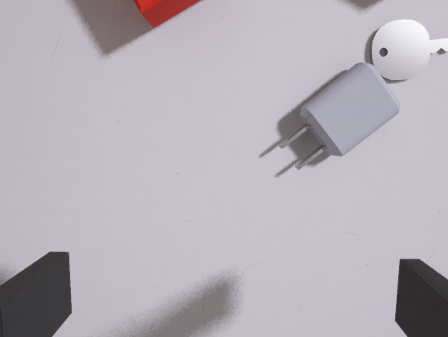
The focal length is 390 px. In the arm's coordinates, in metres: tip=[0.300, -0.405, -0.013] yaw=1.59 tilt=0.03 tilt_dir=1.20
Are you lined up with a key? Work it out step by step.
Key: pixel (409, 48)
Spot straight below the gripper: (228, 222)
Offset right in the picture ≈ 0.084 m
Offset up in the picture ≈ 0.085 m
Picture right, in the arm's axes = (cos(yaw), sin(yaw)) = (cos(1.59), sin(1.59)) = (-0.019, 1.000)
Picture up, in the arm's axes = (-sin(yaw), cos(yaw)) = (-1.000, -0.019)
Move = offset right * picture right + offset up * picture up = 0.084 * (-0.019, 1.000) + 0.085 * (-1.000, -0.019) = (-0.087, 0.082) m
Goal = tip + move = (0.300, -0.405) + (-0.087, 0.082) = (0.213, -0.323) m
Distance to move = sqrt((-0.087)^2 + 0.082^2) = 0.120 m
Lined up (within 0.02 m)? 0.120 >= 0.02, so no
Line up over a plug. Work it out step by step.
Plug: pixel (347, 112)
Spot straight below the gripper: (228, 222)
Offset right in the picture ≈ 0.052 m
Offset up in the picture ≈ 0.056 m
Picture right, in the arm's axes = (cos(yaw), sin(yaw)) = (cos(1.59), sin(1.59)) = (-0.019, 1.000)
Picture up, in the arm's axes = (-sin(yaw), cos(yaw)) = (-1.000, -0.019)
Move = offset right * picture right + offset up * picture up = 0.052 * (-0.019, 1.000) + 0.056 * (-1.000, -0.019) = (-0.057, 0.051) m
Goal = tip + move = (0.300, -0.405) + (-0.057, 0.051) = (0.243, -0.354) m
Distance to move = sqrt((-0.057)^2 + 0.051^2) = 0.076 m
Already lined up (within 0.02 m)? 0.076 >= 0.02, so no
